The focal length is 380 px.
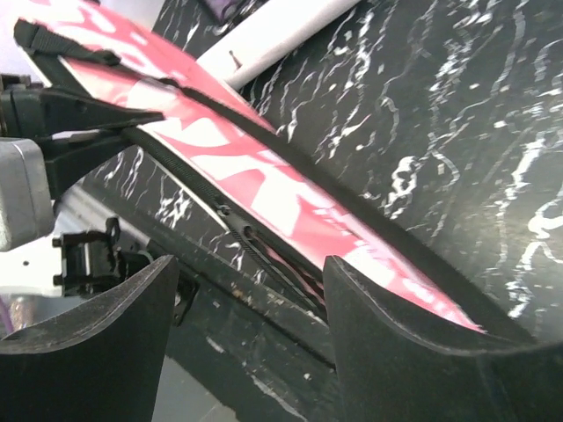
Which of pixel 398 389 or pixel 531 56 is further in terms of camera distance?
pixel 531 56

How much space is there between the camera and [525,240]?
348 mm

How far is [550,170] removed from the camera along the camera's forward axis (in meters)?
0.350

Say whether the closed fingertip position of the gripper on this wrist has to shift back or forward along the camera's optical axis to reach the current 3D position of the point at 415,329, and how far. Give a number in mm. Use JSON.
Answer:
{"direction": "back", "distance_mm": 69}

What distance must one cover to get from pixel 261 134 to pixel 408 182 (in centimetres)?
18.2

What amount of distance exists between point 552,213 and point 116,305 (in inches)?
14.69

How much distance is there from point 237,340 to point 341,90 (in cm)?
33.4

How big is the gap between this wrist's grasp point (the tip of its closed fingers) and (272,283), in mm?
318

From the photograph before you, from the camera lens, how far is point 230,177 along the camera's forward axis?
24.9 cm

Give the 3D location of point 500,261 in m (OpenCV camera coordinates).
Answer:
(0.196, 0.046, 0.354)

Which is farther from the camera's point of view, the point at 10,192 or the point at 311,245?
the point at 311,245

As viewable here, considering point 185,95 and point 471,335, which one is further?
point 185,95

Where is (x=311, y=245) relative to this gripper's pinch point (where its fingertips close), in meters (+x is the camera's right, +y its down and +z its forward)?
(0.031, 0.000, 0.086)

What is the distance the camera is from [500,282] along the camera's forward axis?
1.150 ft

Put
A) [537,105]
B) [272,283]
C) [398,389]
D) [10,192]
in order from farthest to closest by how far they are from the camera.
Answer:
1. [272,283]
2. [537,105]
3. [10,192]
4. [398,389]

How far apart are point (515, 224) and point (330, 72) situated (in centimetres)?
26.9

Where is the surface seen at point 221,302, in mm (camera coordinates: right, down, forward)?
(-80, 122, 498)

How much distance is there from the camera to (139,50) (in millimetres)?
330

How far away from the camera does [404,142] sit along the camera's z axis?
16.45 inches

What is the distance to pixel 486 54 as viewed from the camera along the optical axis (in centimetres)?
39.5

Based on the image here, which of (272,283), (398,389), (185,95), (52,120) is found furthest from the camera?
(272,283)

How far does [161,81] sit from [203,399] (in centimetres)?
38.7

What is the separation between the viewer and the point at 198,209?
1.781ft

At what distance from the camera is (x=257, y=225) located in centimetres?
23.3

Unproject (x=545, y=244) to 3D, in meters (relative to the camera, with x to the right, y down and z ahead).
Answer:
(0.226, 0.029, 0.341)

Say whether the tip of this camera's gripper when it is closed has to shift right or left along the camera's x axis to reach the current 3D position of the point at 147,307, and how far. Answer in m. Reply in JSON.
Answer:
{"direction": "left", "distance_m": 0.024}

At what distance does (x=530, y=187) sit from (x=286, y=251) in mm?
256
